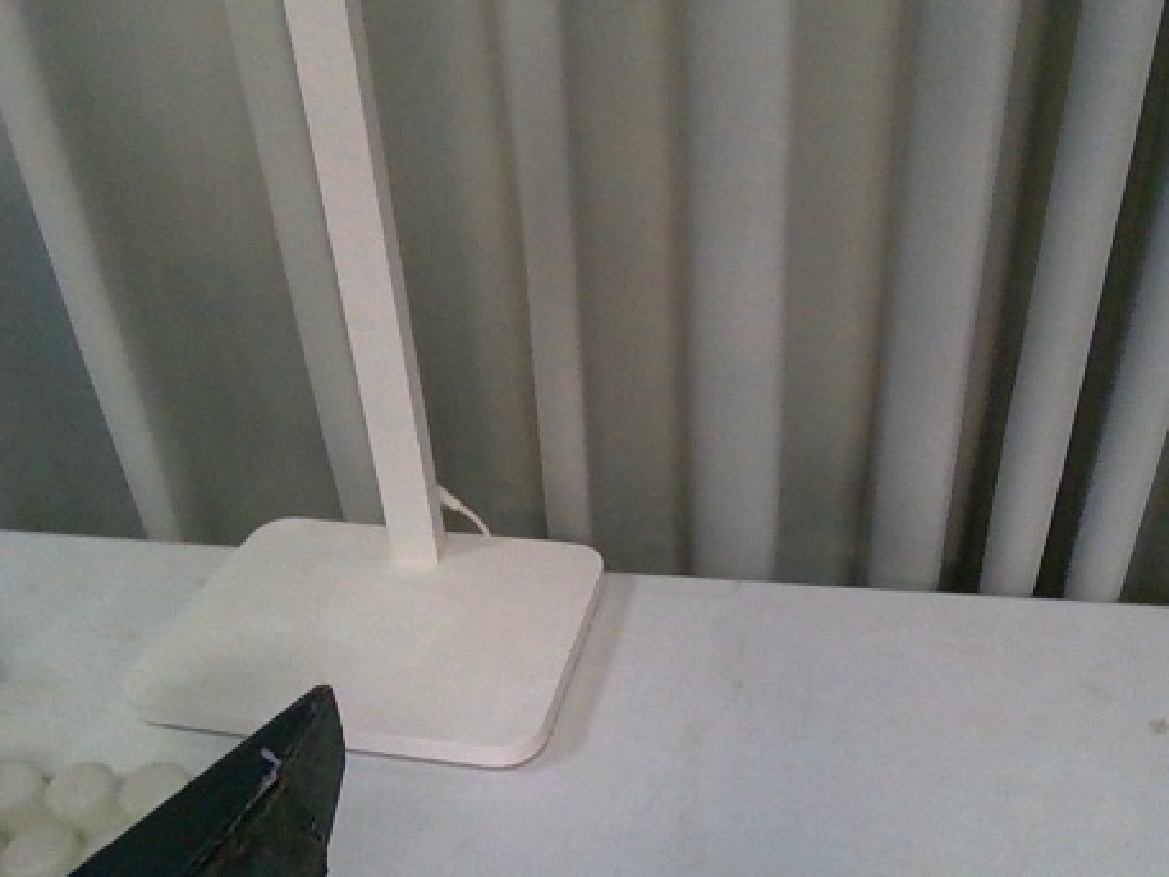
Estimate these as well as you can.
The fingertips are 271 millimeters off the tabletop.
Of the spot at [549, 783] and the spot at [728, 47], the spot at [728, 47] is higher.
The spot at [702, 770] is 0 millimeters above the tabletop.
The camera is 340 millimeters above the tabletop.
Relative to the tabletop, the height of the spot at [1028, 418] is 107 millimeters.
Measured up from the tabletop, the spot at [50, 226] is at 191 millimeters.
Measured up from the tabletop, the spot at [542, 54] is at 280 millimeters.
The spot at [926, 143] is 243 millimeters above the tabletop.
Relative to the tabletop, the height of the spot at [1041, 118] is 254 millimeters.
